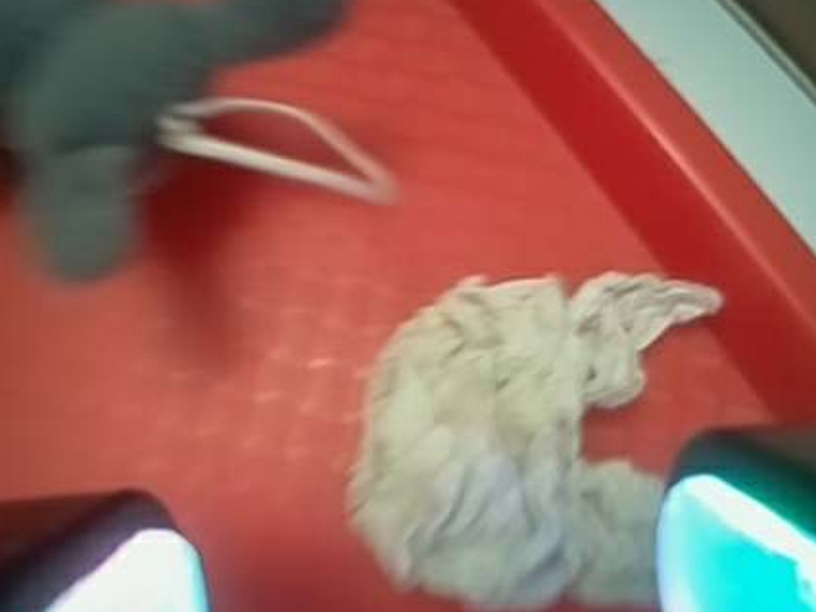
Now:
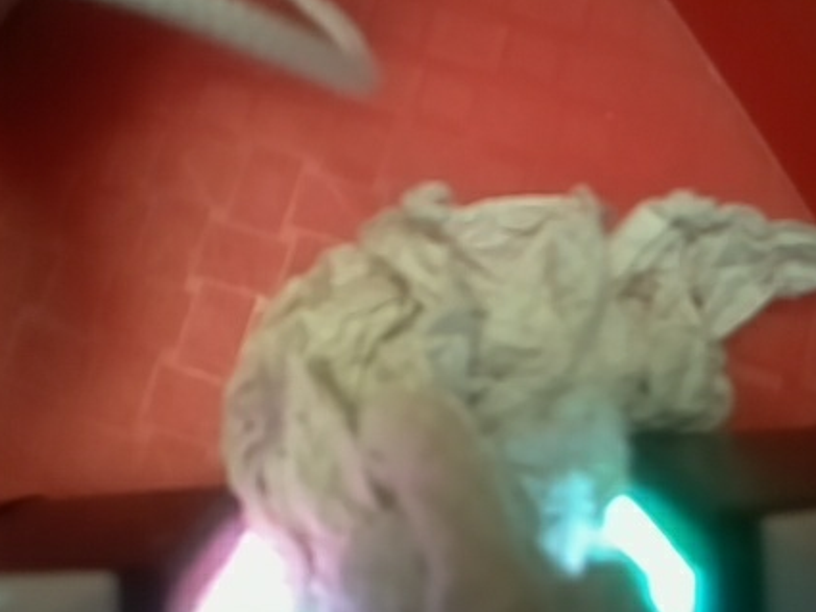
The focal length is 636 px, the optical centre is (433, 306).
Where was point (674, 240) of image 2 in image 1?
[608, 298]
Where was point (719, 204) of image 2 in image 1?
[631, 276]
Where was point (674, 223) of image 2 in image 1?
[606, 289]
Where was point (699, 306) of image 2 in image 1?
[627, 331]
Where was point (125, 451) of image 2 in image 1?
[313, 434]
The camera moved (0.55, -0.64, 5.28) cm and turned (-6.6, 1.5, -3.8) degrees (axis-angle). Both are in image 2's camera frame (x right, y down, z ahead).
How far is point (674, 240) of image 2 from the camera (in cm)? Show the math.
Same point in image 1: (608, 298)
Lens distortion: small
Corrected for the turn = (608, 298) rotated by (6.6, -1.5, 3.8) degrees = (594, 236)
Shift in x = 594 - 674 = -80 px
Pixels from centre = 594 - 433 = 161 px
Depth = (focal length * move right - pixels from centre * move ahead) / shift = (636 * 0.55 - 161 * 5.28) / (-80) = (349.8 - 850.08) / (-80) = -500.28 / (-80) = 6.3 cm
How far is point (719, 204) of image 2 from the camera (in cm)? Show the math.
Same point in image 1: (631, 276)
Lens distortion: small
Corrected for the turn = (631, 276) rotated by (6.6, -1.5, 3.8) degrees = (619, 215)
Shift in x = 619 - 719 = -100 px
Pixels from centre = 619 - 433 = 186 px
Depth = (focal length * move right - pixels from centre * move ahead) / shift = (636 * 0.55 - 186 * 5.28) / (-100) = (349.8 - 982.08) / (-100) = -632.28 / (-100) = 6.3 cm
